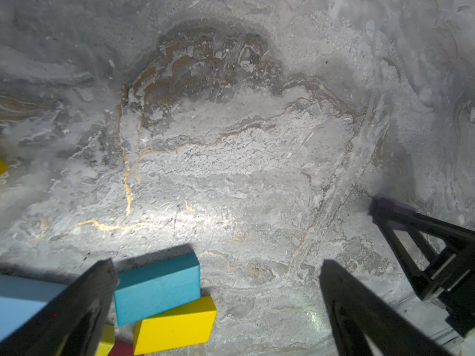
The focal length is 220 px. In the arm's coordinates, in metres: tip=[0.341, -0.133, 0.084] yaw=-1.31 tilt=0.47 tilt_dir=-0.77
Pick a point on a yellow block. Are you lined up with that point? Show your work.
Yellow block: pixel (179, 328)
Spot straight below the gripper: (177, 201)
Error right in the image ~ -0.006 m
Error up in the image ~ -0.095 m
Image right, in the arm's axes = (cos(yaw), sin(yaw)) = (cos(-1.31), sin(-1.31)) = (0.258, -0.966)
Image up, in the arm's axes = (-sin(yaw), cos(yaw)) = (0.966, 0.258)
Move = error right * image right + error up * image up = -0.006 * (0.258, -0.966) + (-0.095) * (0.966, 0.258) = (-0.093, -0.019) m
New position = tip + move = (0.341, -0.133) + (-0.093, -0.019) = (0.248, -0.152) m
Length of the move = sqrt((-0.093)**2 + (-0.019)**2) = 0.095 m
Lined up (within 0.02 m)? 0.095 >= 0.02, so no
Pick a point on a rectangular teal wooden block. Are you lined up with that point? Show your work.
Rectangular teal wooden block: pixel (160, 286)
Spot straight below the gripper: (177, 201)
Error right in the image ~ -0.018 m
Error up in the image ~ -0.051 m
Image right, in the arm's axes = (cos(yaw), sin(yaw)) = (cos(-1.31), sin(-1.31)) = (0.258, -0.966)
Image up, in the arm's axes = (-sin(yaw), cos(yaw)) = (0.966, 0.258)
Move = error right * image right + error up * image up = -0.018 * (0.258, -0.966) + (-0.051) * (0.966, 0.258) = (-0.054, 0.004) m
New position = tip + move = (0.341, -0.133) + (-0.054, 0.004) = (0.287, -0.129) m
Length of the move = sqrt((-0.054)**2 + 0.004**2) = 0.054 m
Lined up (within 0.02 m)? 0.054 >= 0.02, so no
